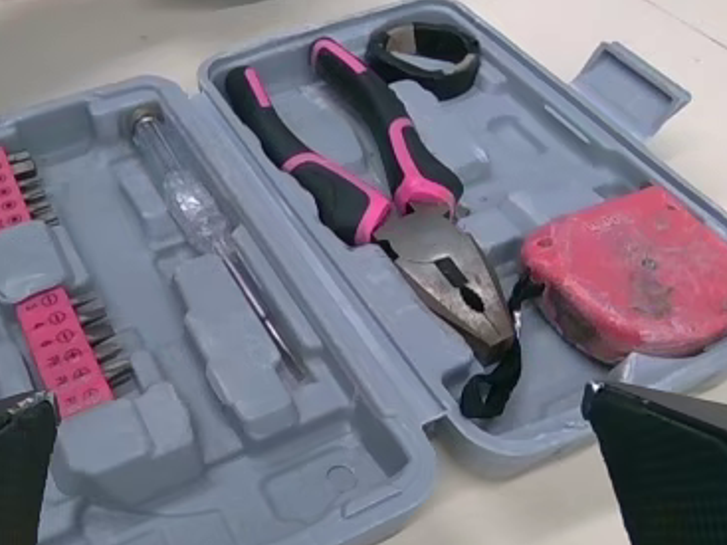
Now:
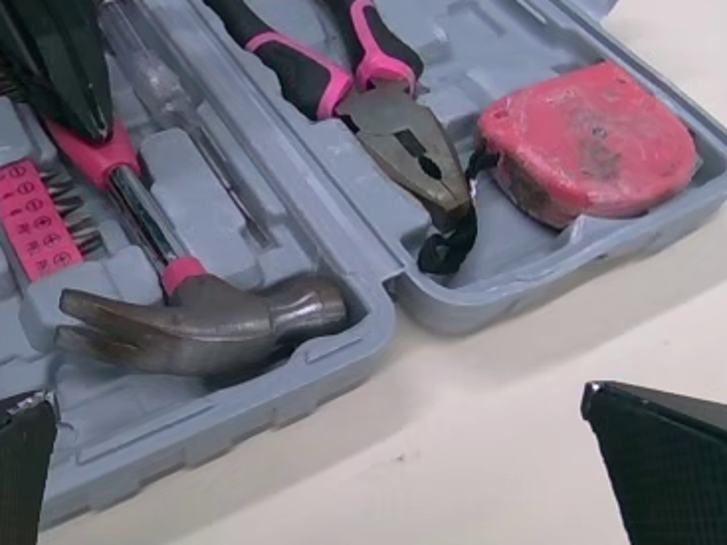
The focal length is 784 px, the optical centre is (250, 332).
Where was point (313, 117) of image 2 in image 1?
[351, 243]
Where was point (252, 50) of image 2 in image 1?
[289, 171]
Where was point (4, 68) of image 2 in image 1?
[41, 188]
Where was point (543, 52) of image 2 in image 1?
[586, 171]
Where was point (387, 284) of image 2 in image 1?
[427, 427]
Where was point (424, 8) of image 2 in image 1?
[464, 126]
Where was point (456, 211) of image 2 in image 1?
[500, 345]
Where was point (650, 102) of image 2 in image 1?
[701, 230]
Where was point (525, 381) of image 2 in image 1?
[576, 534]
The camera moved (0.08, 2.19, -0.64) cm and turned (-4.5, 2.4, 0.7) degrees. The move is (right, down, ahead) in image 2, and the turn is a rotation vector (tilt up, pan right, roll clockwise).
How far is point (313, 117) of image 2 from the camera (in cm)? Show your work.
Match in image 1: (351, 243)
Lens distortion: small
Corrected for the turn = (351, 243) rotated by (4.5, -2.4, -0.7) degrees = (317, 179)
Parallax in y = 179 - 117 = 62 px
Pixels from centre = 179 - 332 = -153 px
Depth = (focal length * move down - pixels from centre * move ahead) / parallax = (784 * 2.19 - (-153) * (-0.64)) / 62 = (1716.96 - 97.92) / 62 = 1619.04 / 62 = 26.1 cm
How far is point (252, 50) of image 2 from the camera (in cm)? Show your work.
Match in image 1: (289, 171)
Lens distortion: small
Corrected for the turn = (289, 171) rotated by (4.5, -2.4, -0.7) degrees = (254, 106)
Parallax in y = 106 - 50 = 56 px
Pixels from centre = 106 - 332 = -226 px
Depth = (focal length * move down - pixels from centre * move ahead) / parallax = (784 * 2.19 - (-226) * (-0.64)) / 56 = (1716.96 - 144.64) / 56 = 1572.32 / 56 = 28.1 cm
